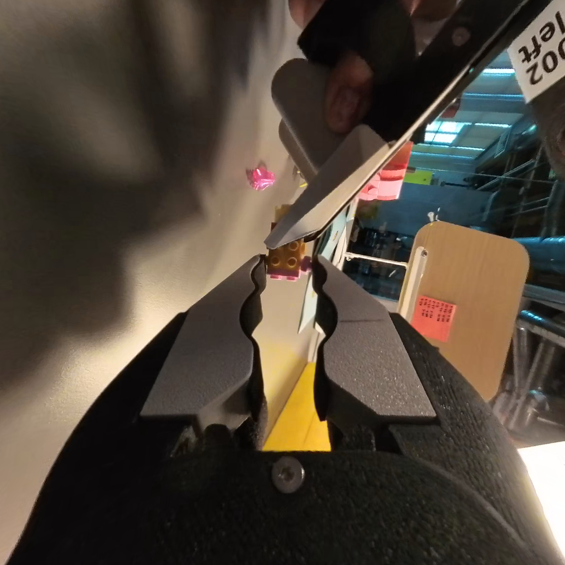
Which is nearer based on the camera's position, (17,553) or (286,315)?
(17,553)

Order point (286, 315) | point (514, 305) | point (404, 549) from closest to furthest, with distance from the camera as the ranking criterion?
point (404, 549)
point (286, 315)
point (514, 305)

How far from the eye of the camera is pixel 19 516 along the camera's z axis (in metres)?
0.083

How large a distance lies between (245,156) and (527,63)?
0.502 feet

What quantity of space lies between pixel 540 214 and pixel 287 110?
5539 mm

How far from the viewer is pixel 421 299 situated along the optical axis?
544mm

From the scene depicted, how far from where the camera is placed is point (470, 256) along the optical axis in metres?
0.542

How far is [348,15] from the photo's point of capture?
3.95 inches

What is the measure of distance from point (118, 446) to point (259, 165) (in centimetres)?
15.4

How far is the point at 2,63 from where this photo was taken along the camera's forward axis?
0.058 meters

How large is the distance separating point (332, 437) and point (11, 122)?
360 mm

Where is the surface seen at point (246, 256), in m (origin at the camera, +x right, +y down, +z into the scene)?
(-0.023, -0.017, 0.180)

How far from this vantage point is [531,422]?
2755 millimetres

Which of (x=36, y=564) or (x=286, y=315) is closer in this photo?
(x=36, y=564)

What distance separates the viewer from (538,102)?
0.141m

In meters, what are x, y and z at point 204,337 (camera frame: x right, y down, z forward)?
(-0.024, 0.017, 0.086)

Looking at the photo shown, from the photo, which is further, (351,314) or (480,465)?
(351,314)

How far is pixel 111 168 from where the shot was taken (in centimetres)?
8.4

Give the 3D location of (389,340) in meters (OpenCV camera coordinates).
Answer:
(0.032, 0.018, 0.083)

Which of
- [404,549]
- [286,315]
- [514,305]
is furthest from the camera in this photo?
[514,305]

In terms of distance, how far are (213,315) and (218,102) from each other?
0.093 m

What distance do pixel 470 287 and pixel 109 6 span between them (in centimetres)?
63.6

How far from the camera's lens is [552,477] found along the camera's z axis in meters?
0.653
